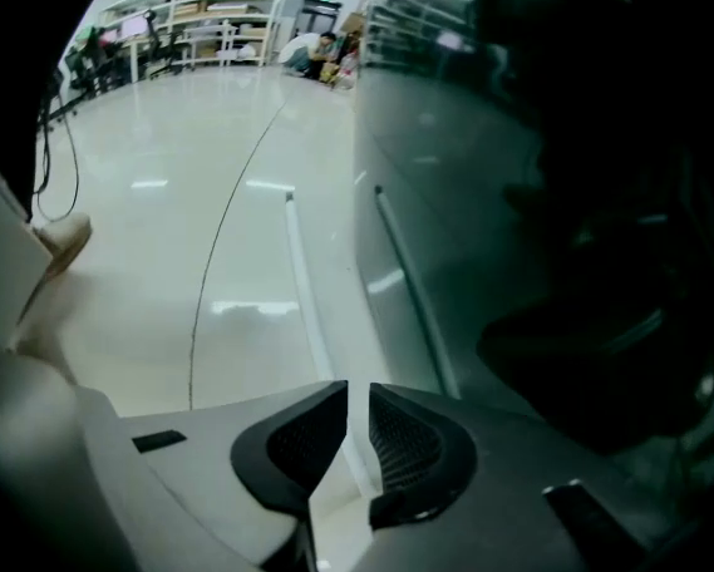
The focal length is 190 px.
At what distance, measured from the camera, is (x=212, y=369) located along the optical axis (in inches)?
6.45

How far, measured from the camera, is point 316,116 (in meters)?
0.60

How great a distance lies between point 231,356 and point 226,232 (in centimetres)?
17.9

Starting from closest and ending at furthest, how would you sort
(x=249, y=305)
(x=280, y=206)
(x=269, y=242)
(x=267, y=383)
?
(x=267, y=383), (x=249, y=305), (x=269, y=242), (x=280, y=206)

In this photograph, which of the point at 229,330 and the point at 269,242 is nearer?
the point at 229,330

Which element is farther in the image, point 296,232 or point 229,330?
point 296,232

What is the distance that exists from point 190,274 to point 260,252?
99 mm

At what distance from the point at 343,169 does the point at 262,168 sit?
0.603 feet

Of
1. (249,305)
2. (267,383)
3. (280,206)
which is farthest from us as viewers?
(280,206)

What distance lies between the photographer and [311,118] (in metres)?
0.58

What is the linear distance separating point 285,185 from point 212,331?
0.947ft

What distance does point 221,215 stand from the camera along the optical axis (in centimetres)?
25.7

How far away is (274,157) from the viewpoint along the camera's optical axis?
0.37 m

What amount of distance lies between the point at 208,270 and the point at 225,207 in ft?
0.41

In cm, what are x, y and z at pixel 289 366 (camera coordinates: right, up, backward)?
(-7.4, -8.8, -19.1)

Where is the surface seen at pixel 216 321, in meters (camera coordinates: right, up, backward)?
(-0.161, -0.041, -0.188)

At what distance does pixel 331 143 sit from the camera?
0.48 metres

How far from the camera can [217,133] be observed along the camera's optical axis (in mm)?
382

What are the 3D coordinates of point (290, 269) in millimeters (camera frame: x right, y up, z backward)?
(-90, 23, -248)

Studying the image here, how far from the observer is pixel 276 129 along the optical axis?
0.46 metres

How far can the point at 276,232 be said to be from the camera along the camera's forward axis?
27.0 centimetres

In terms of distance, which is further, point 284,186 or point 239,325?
point 284,186

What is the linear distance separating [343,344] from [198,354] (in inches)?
6.51
